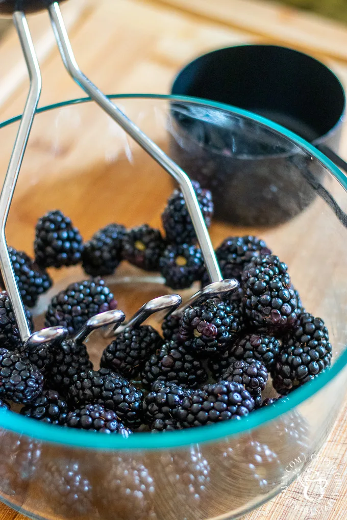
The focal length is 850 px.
(1) Please report the distance between the lens and the blackberry at [302, 354]. Answer in millimetres. Answer in a sentence.
Solution: I'd estimate 272 mm.
(2) Tell me the distance from the viewpoint to pixel [222, 351]. Answer in millimetres. Tell me briefly.
Solution: 281 mm or so.
(3) Is pixel [73, 388] or pixel [326, 278] the nearer one? Answer in a sentence.
Solution: That's pixel [73, 388].
(4) What's the z-distance of pixel [240, 115] from the camera, in millimetres? Answer in a sentence.
Solution: I'd estimate 325 mm.
